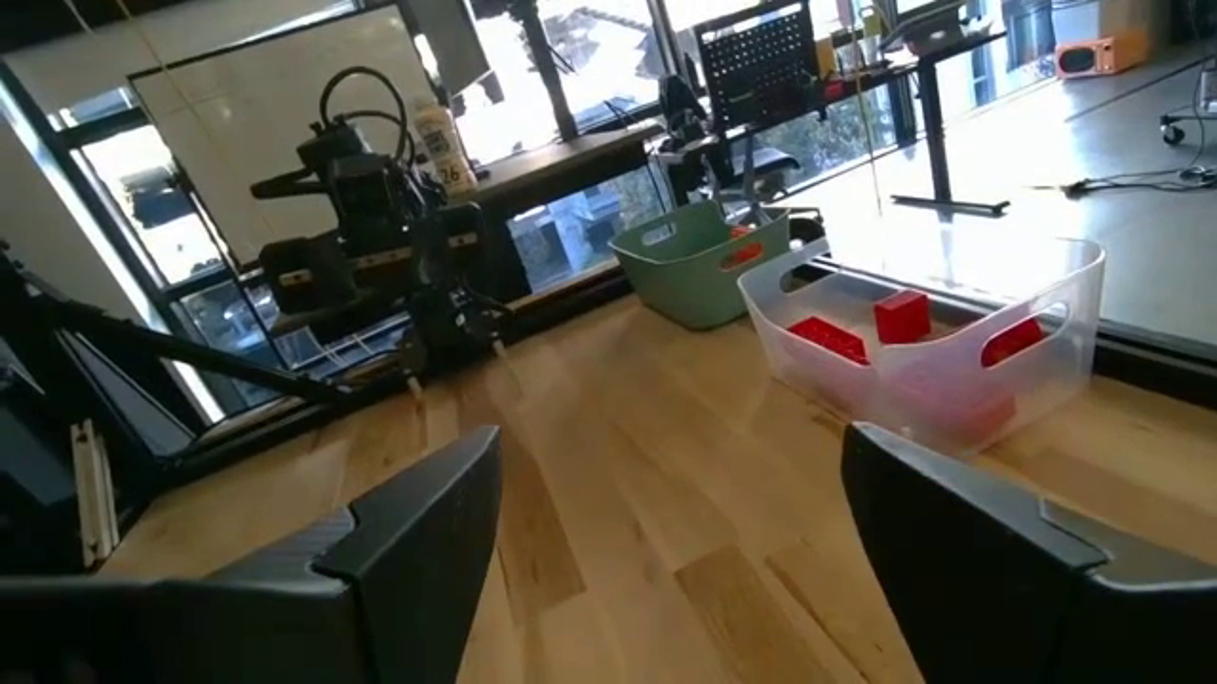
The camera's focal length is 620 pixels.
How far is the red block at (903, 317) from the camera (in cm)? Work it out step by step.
Physical span ~ 3.8 cm
Opposite edges: (876, 320), (929, 315)
Apparent span = sqrt((929 - 876)**2 + (320 - 315)**2) = 53 px
Distance = focal length * physical span / apparent span = 620 * 3.8 / 53 = 44.5 cm
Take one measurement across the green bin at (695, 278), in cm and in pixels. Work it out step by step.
Physical span ~ 17.0 cm
Opposite edges: (636, 292), (787, 231)
Apparent span = sqrt((787 - 636)**2 + (292 - 231)**2) = 163 px
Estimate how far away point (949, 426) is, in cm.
33.3
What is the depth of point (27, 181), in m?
2.62
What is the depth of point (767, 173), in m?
3.38
